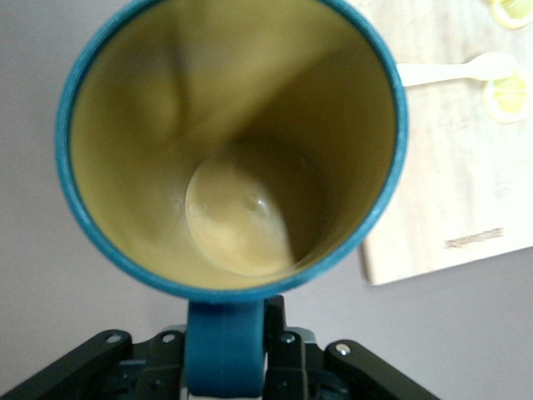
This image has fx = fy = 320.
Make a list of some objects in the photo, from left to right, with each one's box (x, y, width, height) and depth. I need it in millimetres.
1. wooden cutting board: [352, 0, 181, 284], 334 mm
2. white spoon: [396, 52, 121, 35], 328 mm
3. lemon slice: [483, 68, 50, 55], 337 mm

